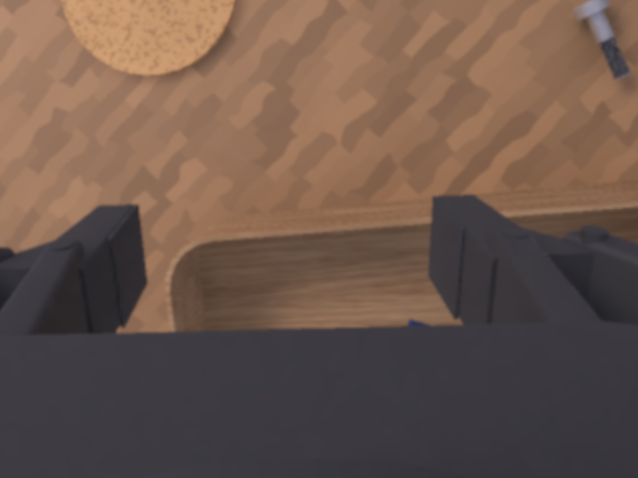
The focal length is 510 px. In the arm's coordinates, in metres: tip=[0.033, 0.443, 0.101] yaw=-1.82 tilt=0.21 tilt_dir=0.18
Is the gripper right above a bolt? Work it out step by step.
Bolt: at (603, 34)
Spot straight below the gripper: (308, 181)
Gap right in the image ≈ 0.145 m
Gap up in the image ≈ 0.070 m
Image right, in the arm's axes = (cos(yaw), sin(yaw)) = (cos(-1.82), sin(-1.82)) = (-0.247, -0.969)
Image up, in the arm's axes = (-sin(yaw), cos(yaw)) = (0.969, -0.247)
Move = gap right × image right + gap up × image up = 0.145 × (-0.247, -0.969) + 0.070 × (0.969, -0.247) = (0.032, -0.158) m
Target = tip + move = (0.033, 0.443) + (0.032, -0.158) = (0.065, 0.285) m
Length of the move = √(0.032² + (-0.158)²) = 0.161 m
Lined up (within 0.02 m)? 0.161 ≥ 0.02, so no
